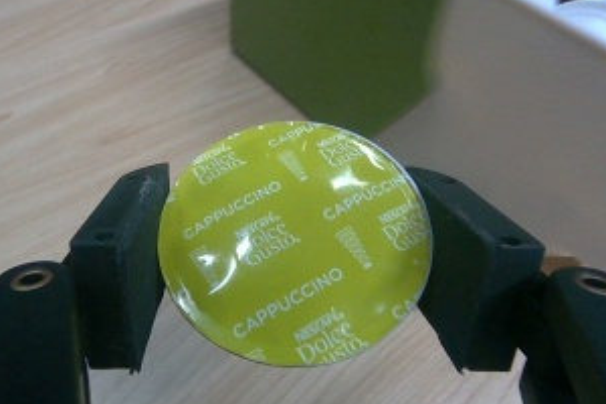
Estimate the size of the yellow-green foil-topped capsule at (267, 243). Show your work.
True size ≈ 4.9 cm
Edges: (160, 243), (431, 243)
Size in pixels = 431 - 160 = 271 px
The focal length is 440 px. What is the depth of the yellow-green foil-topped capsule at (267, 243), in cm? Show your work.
Distance from the camera = focal length * true size / size in pixels = 440 * 4.9 / 271 = 8.0 cm
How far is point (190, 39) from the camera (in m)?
0.317
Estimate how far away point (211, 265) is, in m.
0.076
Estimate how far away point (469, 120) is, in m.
0.180
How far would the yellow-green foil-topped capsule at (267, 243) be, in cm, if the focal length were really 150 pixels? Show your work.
Distance from the camera = focal length * true size / size in pixels = 150 * 4.9 / 271 = 2.7 cm
